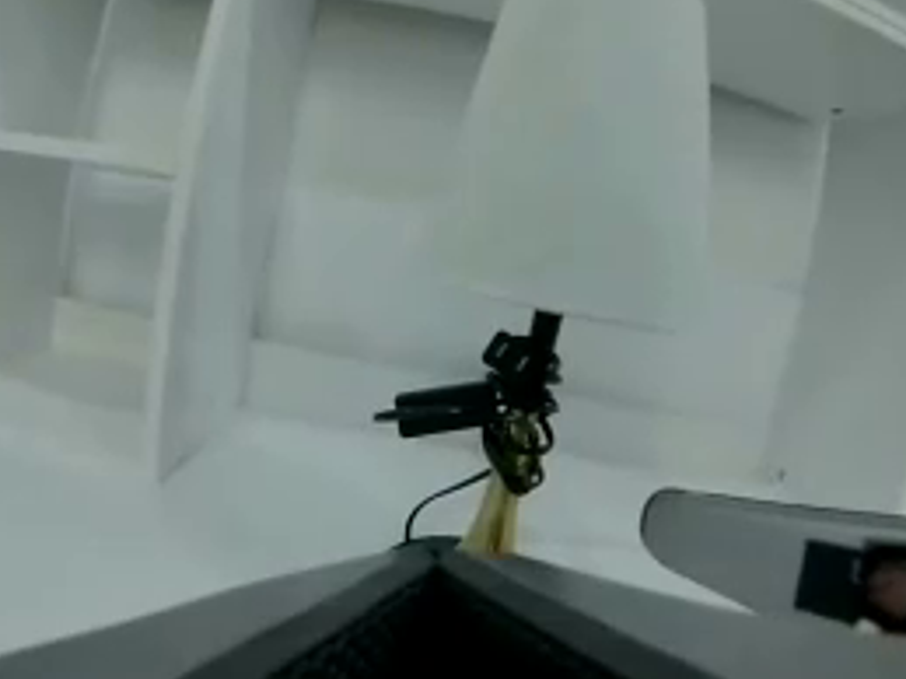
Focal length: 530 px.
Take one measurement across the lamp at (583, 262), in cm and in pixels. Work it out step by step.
True size ≈ 12.1 cm
Endpoints: (439, 221), (698, 295)
Size in the image = √((698 - 439)² + (295 - 221)²) = 269 px
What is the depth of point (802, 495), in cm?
52.3
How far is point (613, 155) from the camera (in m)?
0.210
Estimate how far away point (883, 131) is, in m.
0.474
